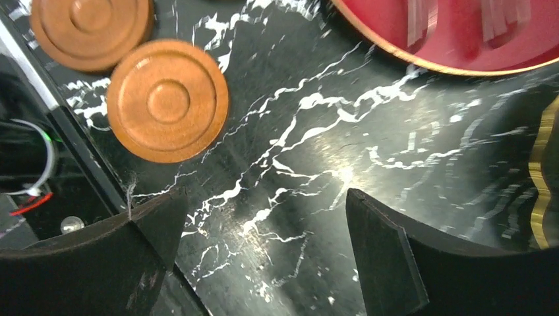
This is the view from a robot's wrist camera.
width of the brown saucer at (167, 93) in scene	10.8 centimetres
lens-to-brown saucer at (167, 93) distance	25.6 centimetres
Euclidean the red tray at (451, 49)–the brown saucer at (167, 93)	25.6 centimetres
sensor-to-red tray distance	25.2 centimetres
